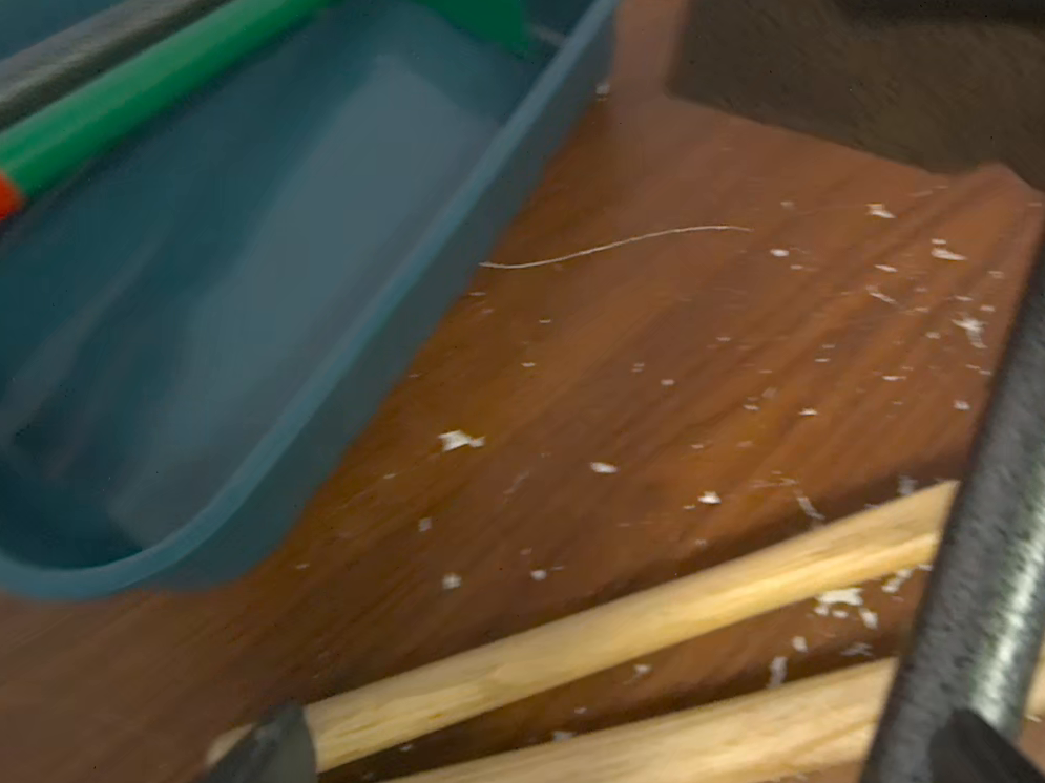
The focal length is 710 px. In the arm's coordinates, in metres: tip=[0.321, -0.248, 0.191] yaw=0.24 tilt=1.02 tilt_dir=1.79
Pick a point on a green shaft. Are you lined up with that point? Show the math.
Green shaft: at (173, 66)
Where the gripper would land if it went straight down: (600, 764)
Offset right in the image ≈ -0.190 m
Offset up in the image ≈ 0.249 m
Image right, in the arm's axes = (cos(yaw), sin(yaw)) = (cos(0.24), sin(0.24)) = (0.971, 0.238)
Image up, in the arm's axes = (-sin(yaw), cos(yaw)) = (-0.238, 0.971)
Move = offset right · image right + offset up · image up = -0.190 · (0.971, 0.238) + 0.249 · (-0.238, 0.971) = (-0.244, 0.197) m
Goal = tip + move = (0.321, -0.248) + (-0.244, 0.197) = (0.077, -0.051) m
Length of the move = √((-0.244)² + 0.197²) = 0.314 m
Lined up (within 0.02 m)? 0.314 ≥ 0.02, so no
